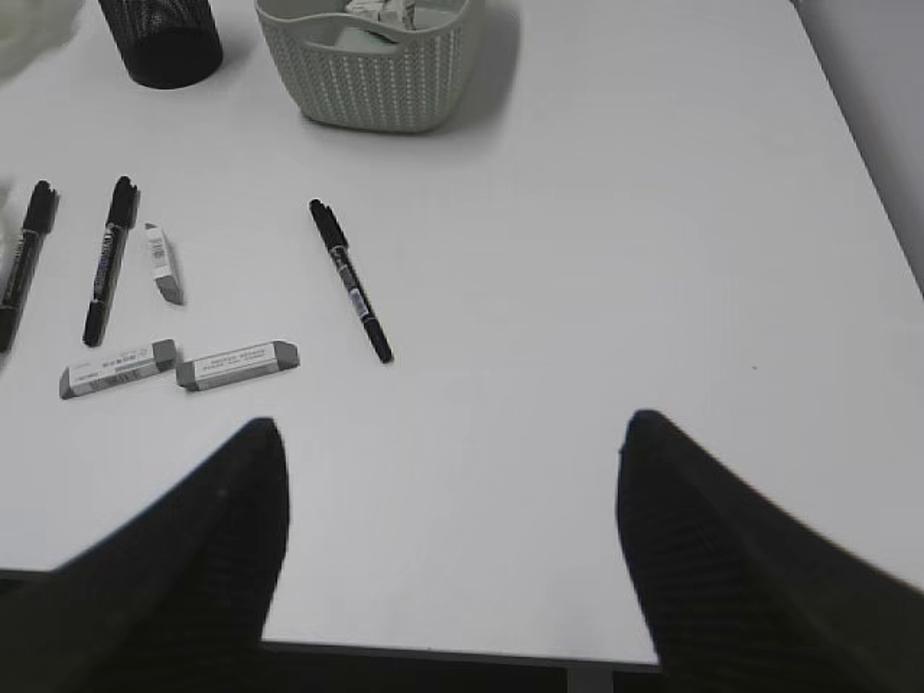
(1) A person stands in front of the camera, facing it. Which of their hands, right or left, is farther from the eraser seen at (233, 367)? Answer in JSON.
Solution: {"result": "left"}
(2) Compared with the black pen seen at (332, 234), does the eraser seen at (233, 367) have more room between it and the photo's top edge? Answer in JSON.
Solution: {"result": "yes"}
